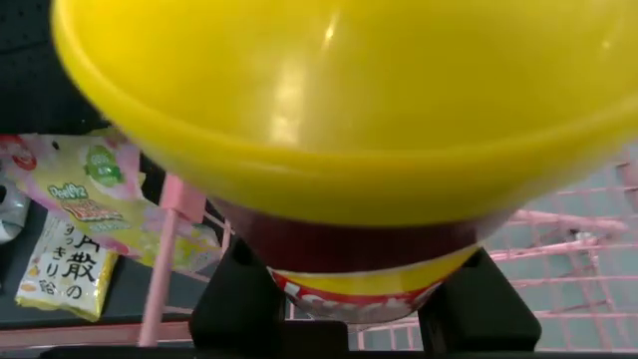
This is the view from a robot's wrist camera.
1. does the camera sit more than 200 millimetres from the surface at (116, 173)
yes
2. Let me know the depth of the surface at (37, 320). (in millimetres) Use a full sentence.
The range from the camera to the surface at (37, 320) is 412 millimetres.
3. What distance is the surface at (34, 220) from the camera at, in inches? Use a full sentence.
The surface at (34, 220) sits 19.3 inches from the camera.
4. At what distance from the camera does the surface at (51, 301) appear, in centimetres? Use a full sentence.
The z-distance from the camera to the surface at (51, 301) is 40.9 centimetres.
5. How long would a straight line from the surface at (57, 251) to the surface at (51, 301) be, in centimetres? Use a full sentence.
The distance separating the surface at (57, 251) and the surface at (51, 301) is roughly 6.0 centimetres.
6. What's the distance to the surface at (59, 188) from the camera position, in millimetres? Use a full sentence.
Looking through the camera, the surface at (59, 188) is about 292 millimetres away.
